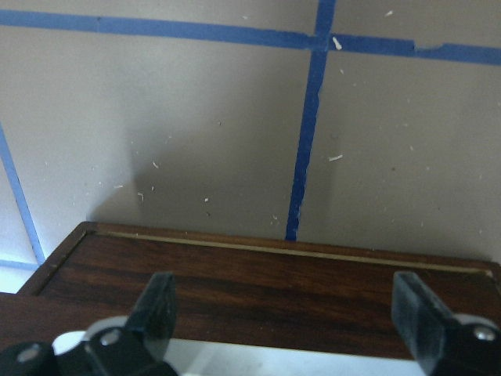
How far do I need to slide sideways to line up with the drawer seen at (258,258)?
Left by 1.3 centimetres.

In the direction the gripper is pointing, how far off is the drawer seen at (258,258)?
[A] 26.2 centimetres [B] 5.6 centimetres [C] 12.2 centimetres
C

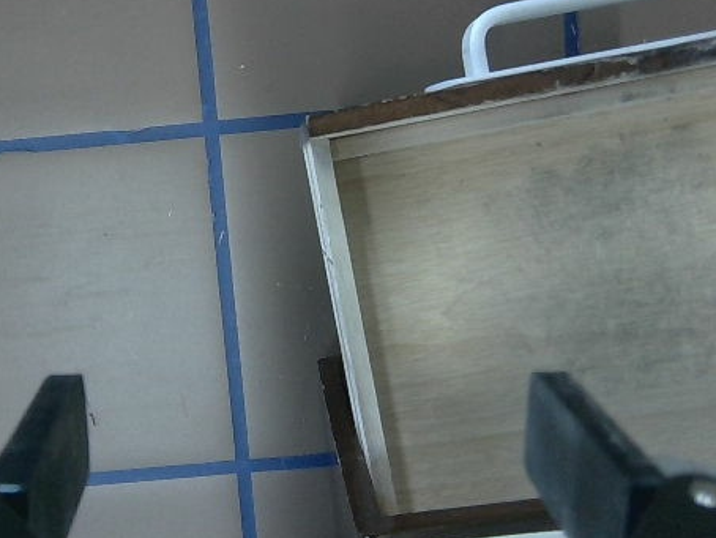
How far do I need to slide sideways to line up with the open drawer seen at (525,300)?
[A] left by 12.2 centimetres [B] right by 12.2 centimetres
B

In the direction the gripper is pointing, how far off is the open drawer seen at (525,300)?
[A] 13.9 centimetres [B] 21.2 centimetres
B

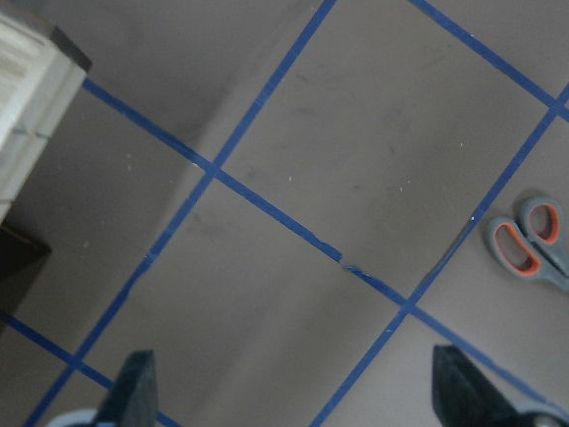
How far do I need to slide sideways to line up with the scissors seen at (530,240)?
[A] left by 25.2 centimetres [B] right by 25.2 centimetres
B

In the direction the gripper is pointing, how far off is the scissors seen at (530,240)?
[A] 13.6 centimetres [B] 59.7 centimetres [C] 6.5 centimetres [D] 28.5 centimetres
D

